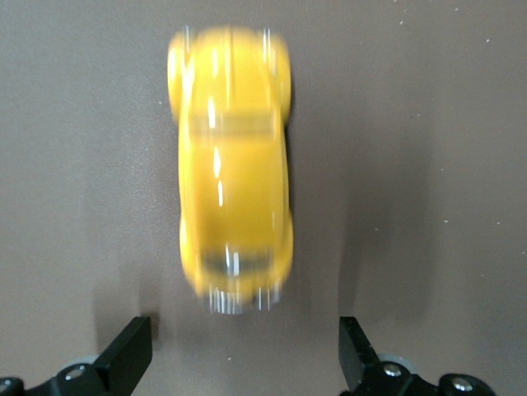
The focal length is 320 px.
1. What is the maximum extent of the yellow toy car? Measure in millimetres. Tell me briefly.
126 millimetres, roughly.
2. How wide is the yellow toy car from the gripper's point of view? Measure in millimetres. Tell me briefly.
Around 40 millimetres, I'd say.
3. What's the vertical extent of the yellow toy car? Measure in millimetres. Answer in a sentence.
It's 30 millimetres tall.
